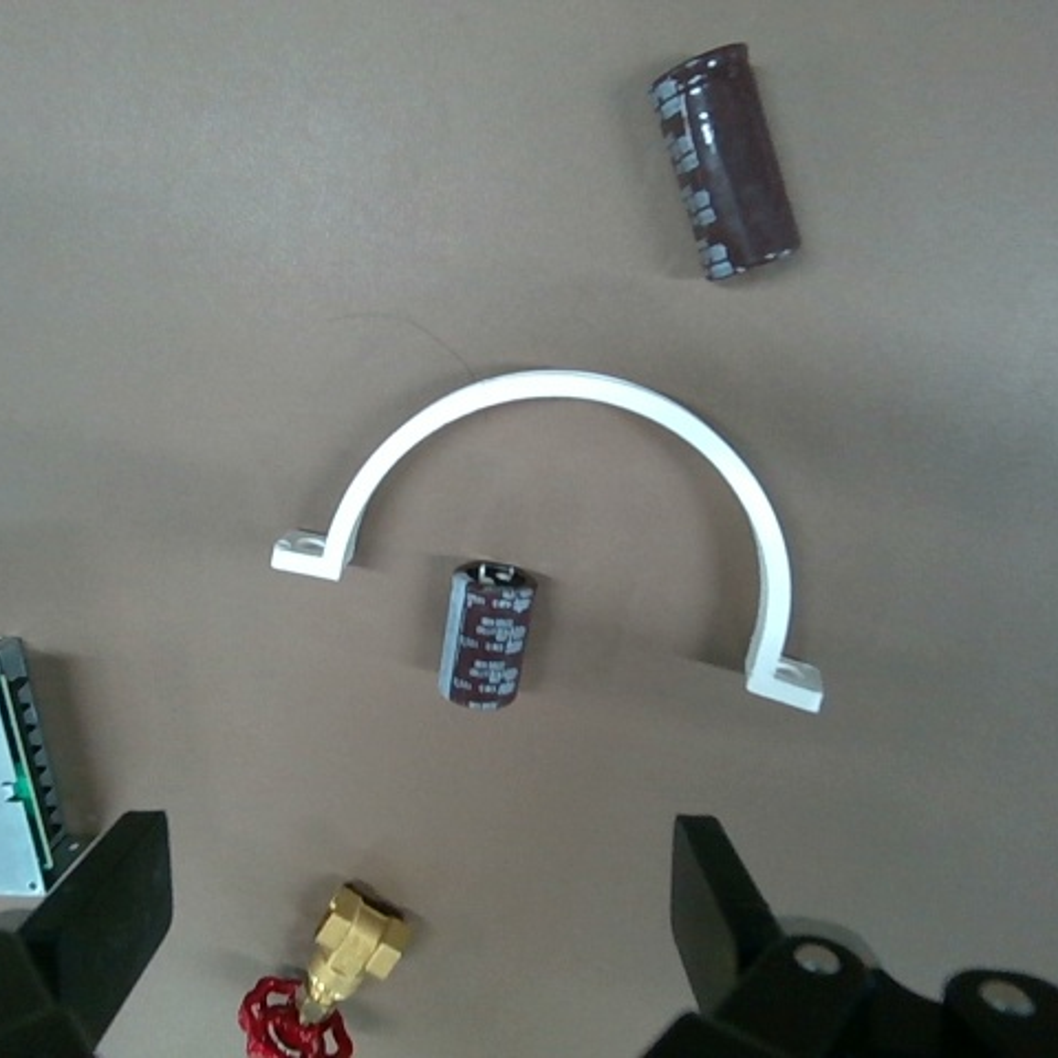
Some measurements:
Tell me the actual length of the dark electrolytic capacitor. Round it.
About 0.05 meters
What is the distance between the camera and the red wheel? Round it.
About 0.36 meters
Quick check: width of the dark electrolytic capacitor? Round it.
About 0.03 meters
